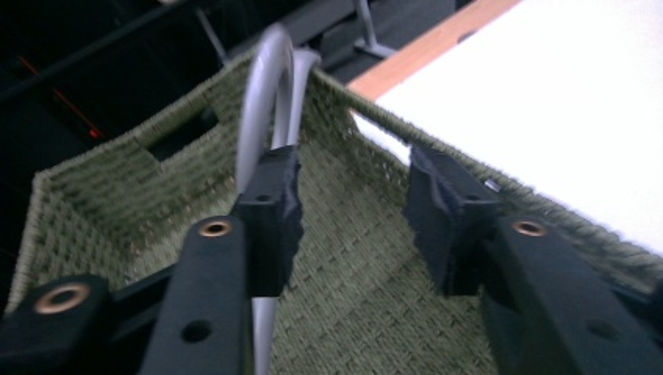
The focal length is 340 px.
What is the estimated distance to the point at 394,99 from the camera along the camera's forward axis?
423 mm

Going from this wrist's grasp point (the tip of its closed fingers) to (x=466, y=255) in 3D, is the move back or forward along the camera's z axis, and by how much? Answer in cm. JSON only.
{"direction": "back", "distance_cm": 2.8}

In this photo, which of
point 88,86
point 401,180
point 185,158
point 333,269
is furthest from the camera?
point 88,86

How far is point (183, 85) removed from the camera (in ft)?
4.836

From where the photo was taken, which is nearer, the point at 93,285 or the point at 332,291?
the point at 93,285

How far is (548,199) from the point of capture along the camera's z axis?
0.428 ft

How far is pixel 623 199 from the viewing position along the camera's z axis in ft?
0.817

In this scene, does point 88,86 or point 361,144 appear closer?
point 361,144

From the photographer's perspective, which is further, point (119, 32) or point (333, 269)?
point (119, 32)

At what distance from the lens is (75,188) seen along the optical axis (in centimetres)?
32.9

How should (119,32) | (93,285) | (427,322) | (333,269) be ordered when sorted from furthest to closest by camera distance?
(119,32) > (333,269) > (427,322) > (93,285)

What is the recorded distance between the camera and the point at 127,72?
139.3 cm

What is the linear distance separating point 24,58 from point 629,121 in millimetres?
1810

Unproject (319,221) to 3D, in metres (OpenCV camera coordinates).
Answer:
(-0.009, 0.032, 0.321)

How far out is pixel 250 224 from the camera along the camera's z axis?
8.0 cm

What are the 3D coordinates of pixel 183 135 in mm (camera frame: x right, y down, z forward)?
(-696, -246, 1608)

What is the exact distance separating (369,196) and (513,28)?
0.327m

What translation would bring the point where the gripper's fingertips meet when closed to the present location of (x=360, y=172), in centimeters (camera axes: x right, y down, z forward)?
(2.0, -2.1, 22.8)

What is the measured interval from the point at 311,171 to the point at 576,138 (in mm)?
250

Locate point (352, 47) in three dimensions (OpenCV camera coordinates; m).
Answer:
(0.126, -0.767, 1.861)

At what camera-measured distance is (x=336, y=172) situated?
0.356 metres

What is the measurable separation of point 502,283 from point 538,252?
1.0cm

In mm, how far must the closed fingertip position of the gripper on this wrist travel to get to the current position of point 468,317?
162

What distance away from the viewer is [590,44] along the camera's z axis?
378 mm

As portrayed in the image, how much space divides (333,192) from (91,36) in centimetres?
141.5

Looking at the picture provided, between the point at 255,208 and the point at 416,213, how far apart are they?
5.2 cm

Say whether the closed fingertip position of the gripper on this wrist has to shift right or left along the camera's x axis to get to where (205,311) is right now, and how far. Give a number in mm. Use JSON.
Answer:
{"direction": "left", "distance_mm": 31}
